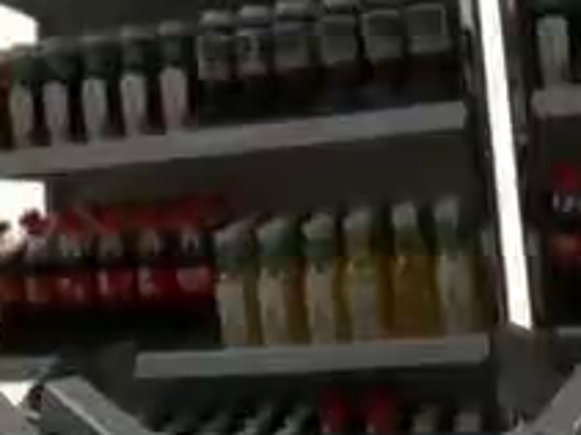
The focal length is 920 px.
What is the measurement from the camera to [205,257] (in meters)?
1.53

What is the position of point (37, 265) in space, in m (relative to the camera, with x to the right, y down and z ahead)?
(-0.440, 0.082, 1.594)

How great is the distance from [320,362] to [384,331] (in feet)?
0.36

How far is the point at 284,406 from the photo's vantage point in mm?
1641

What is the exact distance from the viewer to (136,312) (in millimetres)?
1571

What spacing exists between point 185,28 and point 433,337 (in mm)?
657

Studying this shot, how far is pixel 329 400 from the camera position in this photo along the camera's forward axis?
1.53 m

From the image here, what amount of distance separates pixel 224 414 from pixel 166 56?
0.64m

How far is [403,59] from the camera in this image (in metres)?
1.46

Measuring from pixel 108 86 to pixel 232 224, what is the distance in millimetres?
322

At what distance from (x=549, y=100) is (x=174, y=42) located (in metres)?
0.63

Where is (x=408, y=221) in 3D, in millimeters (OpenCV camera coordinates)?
(186, 6, 1447)

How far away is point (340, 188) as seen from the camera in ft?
5.93

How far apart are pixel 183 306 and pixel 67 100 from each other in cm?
41.4

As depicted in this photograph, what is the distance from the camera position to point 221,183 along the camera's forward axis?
1.85 metres

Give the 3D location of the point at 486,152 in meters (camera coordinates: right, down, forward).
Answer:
(0.274, -0.091, 1.278)

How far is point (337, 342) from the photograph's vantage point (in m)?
1.47

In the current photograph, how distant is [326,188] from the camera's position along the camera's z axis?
71.40 inches
